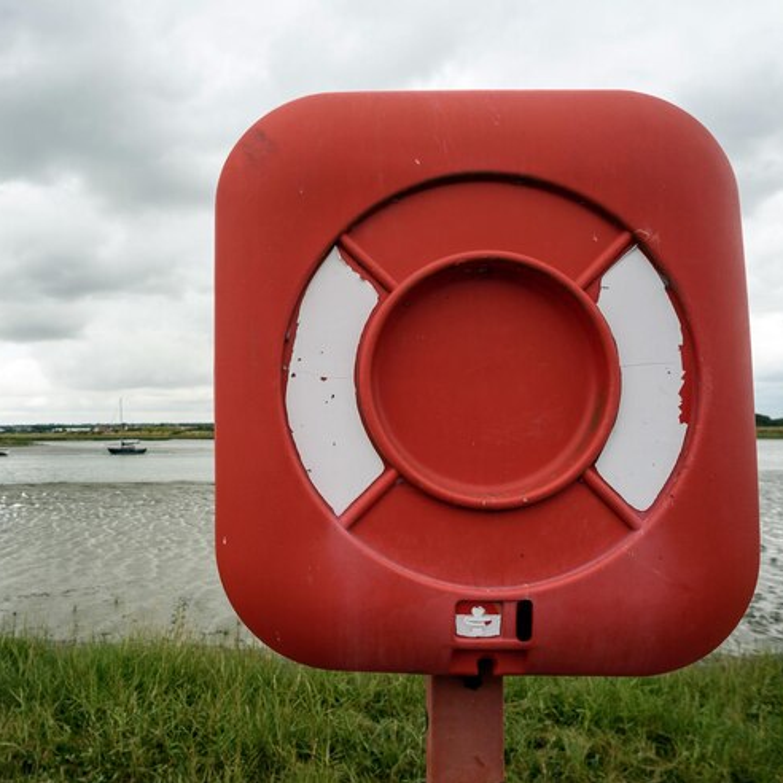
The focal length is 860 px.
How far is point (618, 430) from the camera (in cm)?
129.5
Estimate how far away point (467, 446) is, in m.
1.327
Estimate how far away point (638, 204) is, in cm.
130.8
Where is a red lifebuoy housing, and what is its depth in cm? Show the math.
Pixel: (484, 384)
Edge pixels: (427, 97), (541, 670)
Apparent size = √((541 - 427)² + (670 - 97)²) = 584 px
Physical size ≈ 89.0 cm
Distance from the camera = focal length × physical size / apparent size = 860 × 89.0 / 584 = 131.1 cm
